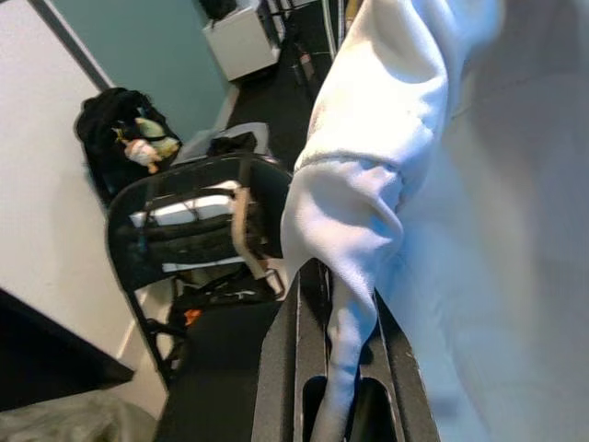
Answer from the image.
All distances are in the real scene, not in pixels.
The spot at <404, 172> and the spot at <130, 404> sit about thirty-seven inches from each other.
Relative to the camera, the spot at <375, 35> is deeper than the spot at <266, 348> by one inch.
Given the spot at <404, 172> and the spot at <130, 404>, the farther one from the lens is the spot at <130, 404>.
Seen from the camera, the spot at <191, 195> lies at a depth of twenty-three inches.
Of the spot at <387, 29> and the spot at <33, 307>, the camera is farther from the spot at <33, 307>.
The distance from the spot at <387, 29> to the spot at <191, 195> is twenty inches.
